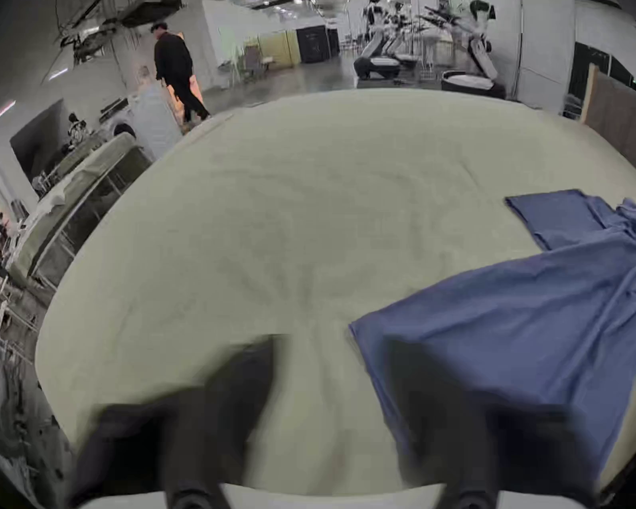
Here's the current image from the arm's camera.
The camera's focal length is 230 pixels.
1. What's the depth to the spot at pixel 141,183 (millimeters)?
About 518 mm.
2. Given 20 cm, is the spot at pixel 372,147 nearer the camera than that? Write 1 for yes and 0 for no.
0
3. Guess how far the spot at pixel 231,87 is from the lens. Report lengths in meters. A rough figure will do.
About 4.91 m.
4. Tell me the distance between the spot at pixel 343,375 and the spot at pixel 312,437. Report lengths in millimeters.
About 55 mm.
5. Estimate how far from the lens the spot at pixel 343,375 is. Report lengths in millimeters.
About 160 mm.
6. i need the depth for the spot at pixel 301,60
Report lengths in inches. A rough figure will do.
About 216 in.
